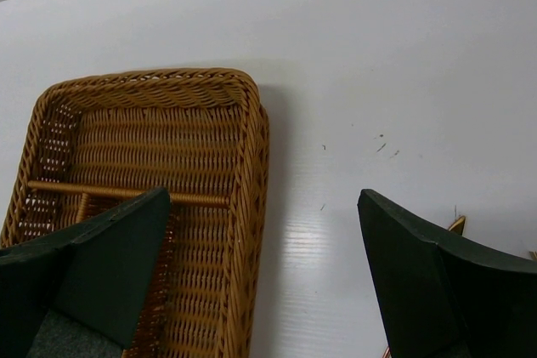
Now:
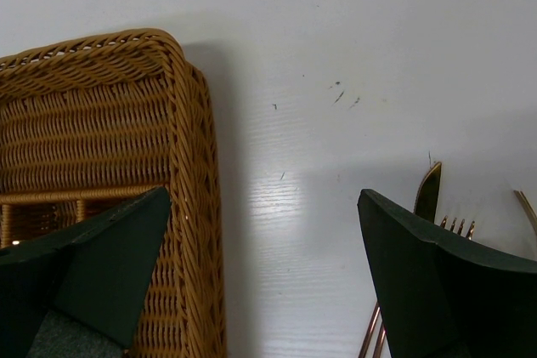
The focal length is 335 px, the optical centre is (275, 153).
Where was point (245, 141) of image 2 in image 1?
[293, 173]
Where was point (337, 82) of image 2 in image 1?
[381, 135]
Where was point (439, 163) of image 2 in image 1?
[463, 217]
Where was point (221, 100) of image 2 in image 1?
[278, 135]
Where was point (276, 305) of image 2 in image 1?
[300, 323]
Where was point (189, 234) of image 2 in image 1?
[241, 242]
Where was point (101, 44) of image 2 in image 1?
[191, 75]
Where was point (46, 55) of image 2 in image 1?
[143, 77]
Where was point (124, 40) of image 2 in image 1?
[211, 75]
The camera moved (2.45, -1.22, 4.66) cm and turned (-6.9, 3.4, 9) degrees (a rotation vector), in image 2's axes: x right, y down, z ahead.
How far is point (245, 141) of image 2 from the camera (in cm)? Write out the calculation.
Match in image 1: (293, 173)
Lens distortion: small
Without the rotation = (293, 173) rotated by (6.9, -3.4, -9) degrees = (273, 131)
Parallax in x = 273 − 245 = 28 px
Pixels from centre = 273 − 275 = -2 px
Depth = (focal length × move right − pixels from centre × move ahead) ÷ parallax = (335 × 2.45 − (-2) × 4.66) ÷ 28 = (820.75 − (-9.32)) ÷ 28 = 830.07 ÷ 28 = 29.6 cm
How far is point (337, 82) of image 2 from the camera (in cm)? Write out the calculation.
Match in image 1: (381, 135)
Lens distortion: small
Without the rotation = (381, 135) rotated by (6.9, -3.4, -9) degrees = (354, 80)
Parallax in x = 354 − 337 = 17 px
Pixels from centre = 354 − 275 = 79 px
Depth = (focal length × move right − pixels from centre × move ahead) ÷ parallax = (335 × 2.45 − 79 × 4.66) ÷ 17 = (820.75 − 368.14) ÷ 17 = 452.61 ÷ 17 = 26.6 cm
